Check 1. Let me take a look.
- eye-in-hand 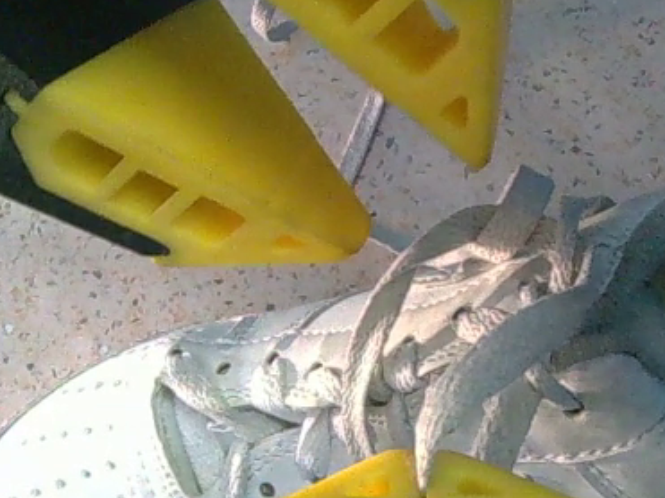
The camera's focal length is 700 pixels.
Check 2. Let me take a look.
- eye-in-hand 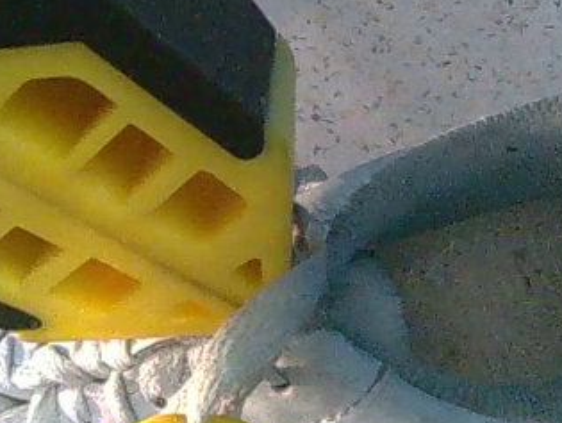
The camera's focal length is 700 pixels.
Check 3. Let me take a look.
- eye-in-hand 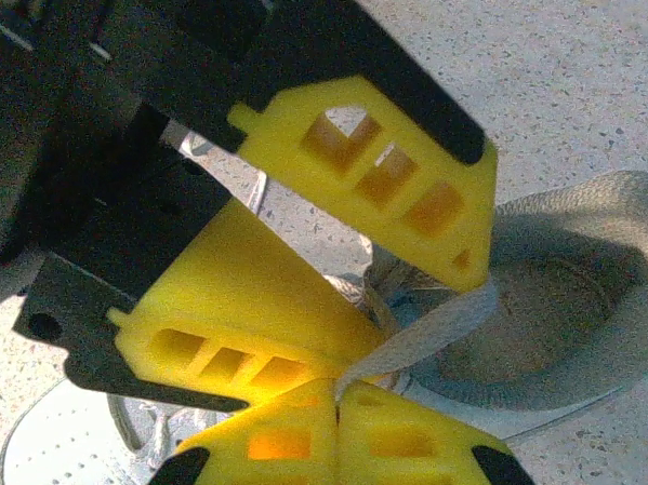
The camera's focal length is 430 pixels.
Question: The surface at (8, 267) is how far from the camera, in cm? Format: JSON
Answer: {"value_cm": 7}

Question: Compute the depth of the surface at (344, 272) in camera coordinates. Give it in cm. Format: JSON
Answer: {"value_cm": 24}

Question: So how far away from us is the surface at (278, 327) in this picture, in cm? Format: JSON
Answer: {"value_cm": 9}

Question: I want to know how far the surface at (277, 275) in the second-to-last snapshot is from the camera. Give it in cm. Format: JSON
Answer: {"value_cm": 10}

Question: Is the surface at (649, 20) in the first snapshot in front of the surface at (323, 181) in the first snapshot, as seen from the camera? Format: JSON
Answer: {"value": false}

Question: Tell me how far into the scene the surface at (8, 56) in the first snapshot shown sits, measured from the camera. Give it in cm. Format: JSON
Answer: {"value_cm": 11}

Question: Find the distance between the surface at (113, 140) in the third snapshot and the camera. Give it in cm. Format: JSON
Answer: {"value_cm": 7}

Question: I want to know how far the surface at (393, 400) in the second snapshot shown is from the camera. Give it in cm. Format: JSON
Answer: {"value_cm": 13}

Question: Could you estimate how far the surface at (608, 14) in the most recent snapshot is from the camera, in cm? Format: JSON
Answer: {"value_cm": 27}

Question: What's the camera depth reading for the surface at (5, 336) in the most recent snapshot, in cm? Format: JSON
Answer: {"value_cm": 26}

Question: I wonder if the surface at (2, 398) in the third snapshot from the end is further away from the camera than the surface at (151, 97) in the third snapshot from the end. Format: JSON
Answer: {"value": true}

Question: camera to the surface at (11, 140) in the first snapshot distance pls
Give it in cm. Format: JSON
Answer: {"value_cm": 12}

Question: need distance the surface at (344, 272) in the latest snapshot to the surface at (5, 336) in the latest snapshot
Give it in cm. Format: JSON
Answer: {"value_cm": 21}

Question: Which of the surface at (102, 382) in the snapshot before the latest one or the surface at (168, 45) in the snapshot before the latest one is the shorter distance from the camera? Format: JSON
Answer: {"value": "surface at (168, 45) in the snapshot before the latest one"}

